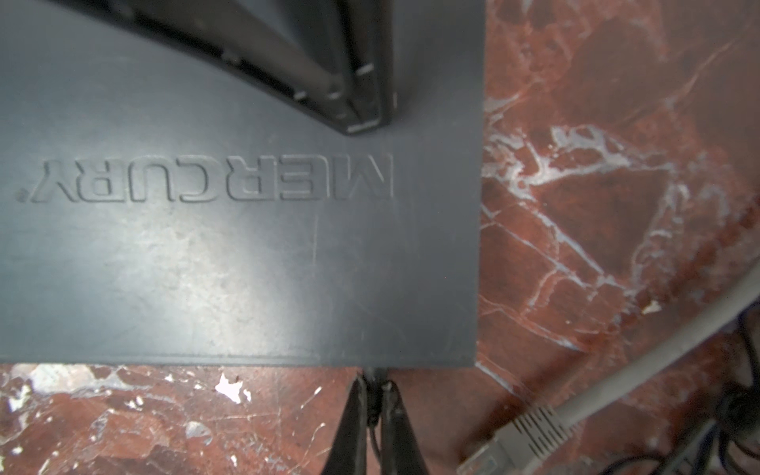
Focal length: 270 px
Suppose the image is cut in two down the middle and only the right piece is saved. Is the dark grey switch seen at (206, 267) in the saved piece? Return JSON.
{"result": "no"}
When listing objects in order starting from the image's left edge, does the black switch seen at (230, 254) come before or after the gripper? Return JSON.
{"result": "before"}
